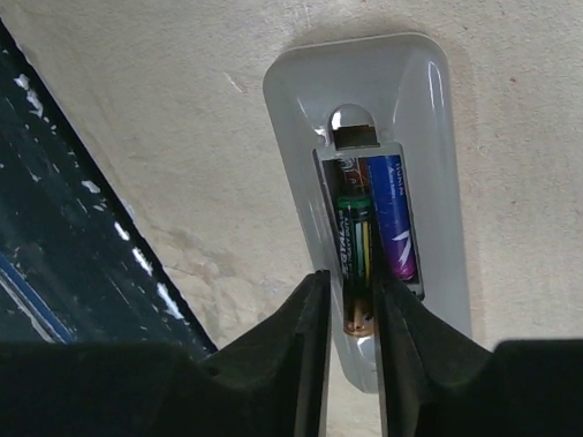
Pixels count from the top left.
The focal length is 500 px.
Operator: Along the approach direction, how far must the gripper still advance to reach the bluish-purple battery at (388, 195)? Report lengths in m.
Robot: 0.008 m.
